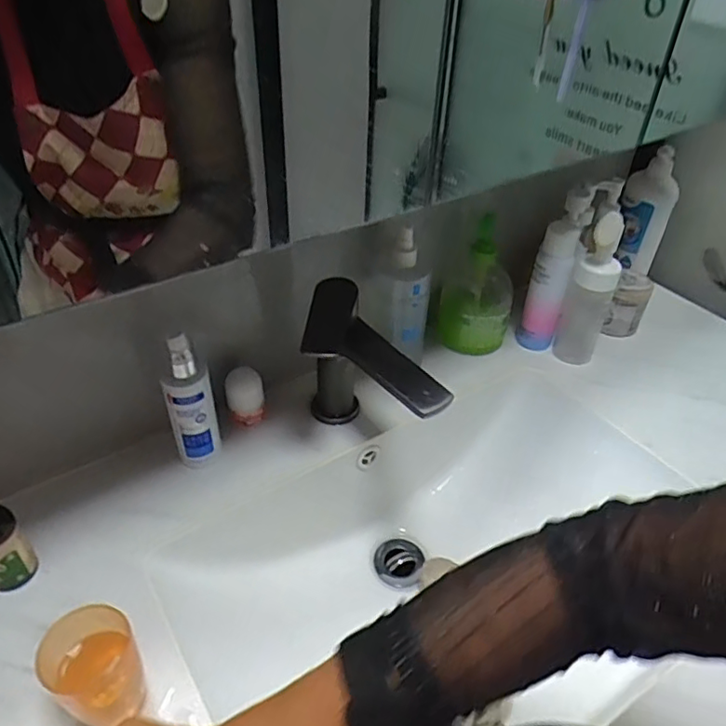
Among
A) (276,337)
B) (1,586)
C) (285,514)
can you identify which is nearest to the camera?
(1,586)

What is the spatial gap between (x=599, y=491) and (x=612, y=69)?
57.2 cm

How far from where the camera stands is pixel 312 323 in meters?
0.534

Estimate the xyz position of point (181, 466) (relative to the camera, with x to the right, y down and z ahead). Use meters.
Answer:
(-0.177, 0.101, 0.570)

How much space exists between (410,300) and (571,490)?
11.44 inches

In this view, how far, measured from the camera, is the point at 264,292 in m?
0.645

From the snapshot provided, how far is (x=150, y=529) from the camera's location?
52.1 cm

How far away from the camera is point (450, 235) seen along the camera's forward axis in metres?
0.659

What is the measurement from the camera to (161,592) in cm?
50.4

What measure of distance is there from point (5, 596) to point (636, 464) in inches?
24.27

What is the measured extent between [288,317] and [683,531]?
483mm

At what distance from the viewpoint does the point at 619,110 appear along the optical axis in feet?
2.774

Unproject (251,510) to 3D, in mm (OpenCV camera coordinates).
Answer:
(-109, 145, 576)

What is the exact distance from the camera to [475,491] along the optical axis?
27.47 inches

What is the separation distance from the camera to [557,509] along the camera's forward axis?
0.677 meters

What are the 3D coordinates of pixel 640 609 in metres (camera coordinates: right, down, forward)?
(0.124, 0.110, 0.262)

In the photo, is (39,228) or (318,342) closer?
(318,342)

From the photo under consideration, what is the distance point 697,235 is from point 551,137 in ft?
0.956

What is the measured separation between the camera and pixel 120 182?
692 mm

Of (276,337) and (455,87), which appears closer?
(276,337)

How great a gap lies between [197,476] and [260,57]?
1.542 m

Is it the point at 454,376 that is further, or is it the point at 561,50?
the point at 561,50

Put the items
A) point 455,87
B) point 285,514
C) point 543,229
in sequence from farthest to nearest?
point 455,87 > point 543,229 > point 285,514
